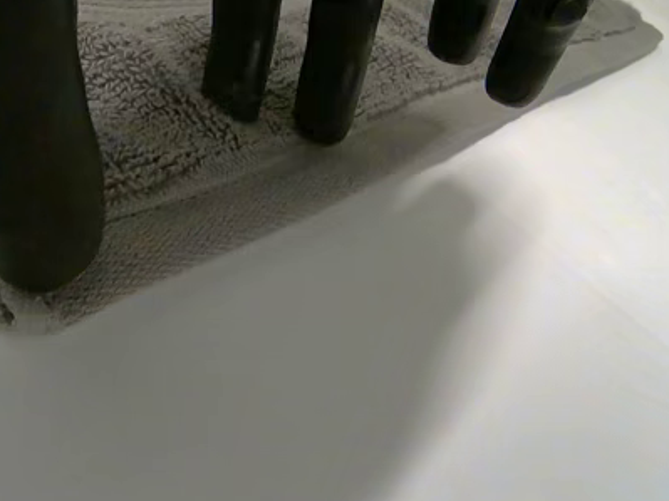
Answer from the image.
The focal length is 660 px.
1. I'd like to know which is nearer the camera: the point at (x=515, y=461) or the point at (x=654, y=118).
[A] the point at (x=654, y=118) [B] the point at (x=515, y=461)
B
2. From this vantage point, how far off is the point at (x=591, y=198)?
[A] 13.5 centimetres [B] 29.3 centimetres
B
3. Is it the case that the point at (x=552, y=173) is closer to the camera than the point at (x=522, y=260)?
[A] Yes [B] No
B
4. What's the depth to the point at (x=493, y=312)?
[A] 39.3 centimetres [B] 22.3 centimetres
B
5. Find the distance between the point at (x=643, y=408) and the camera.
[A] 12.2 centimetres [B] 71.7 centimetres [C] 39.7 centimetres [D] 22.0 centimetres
D
